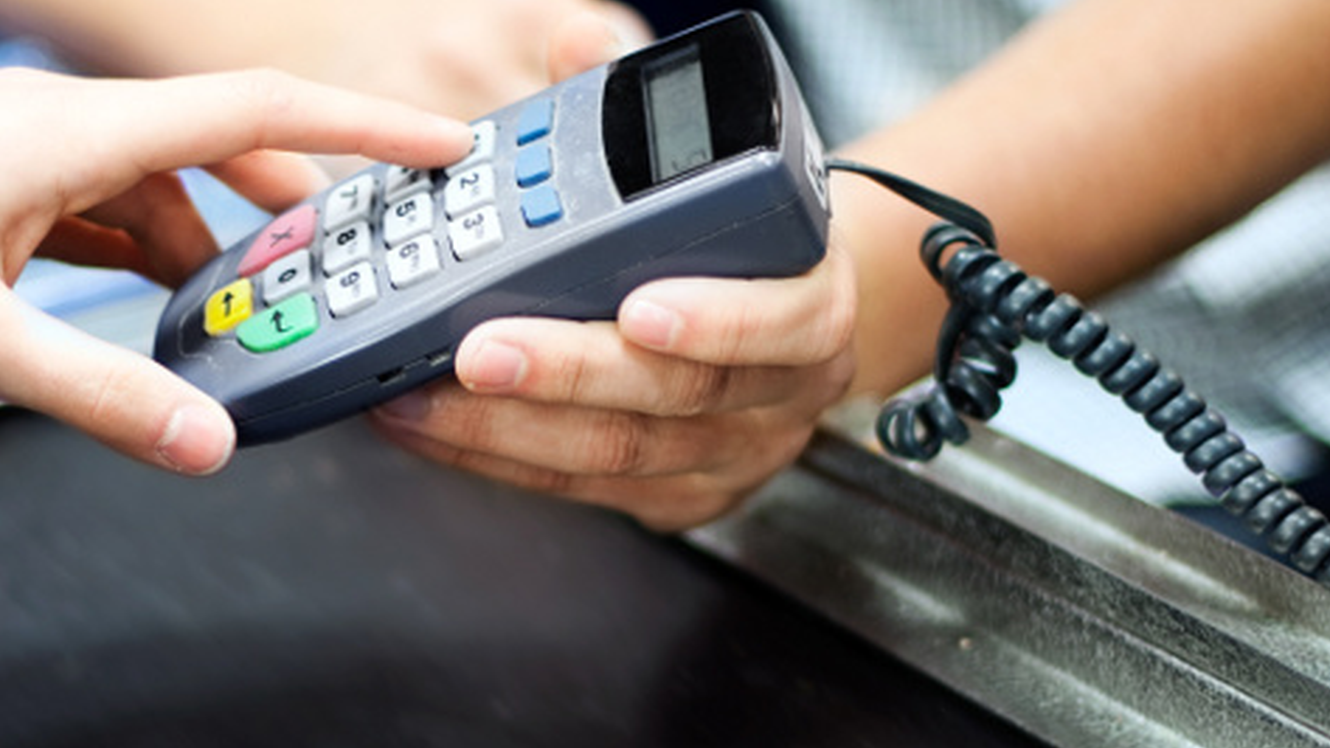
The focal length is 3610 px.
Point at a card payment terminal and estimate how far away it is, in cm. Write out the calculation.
Pixel: (513, 229)
Edge pixels: (175, 369), (805, 111)
Apparent size = √((805 - 175)² + (369 - 111)²) = 681 px
Actual size ≈ 14.0 cm
Depth = focal length · actual size / apparent size = 3610 · 14.0 / 681 = 74.2 cm
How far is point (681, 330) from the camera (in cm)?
72.4
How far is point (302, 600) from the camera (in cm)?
77.4
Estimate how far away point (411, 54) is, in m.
0.924
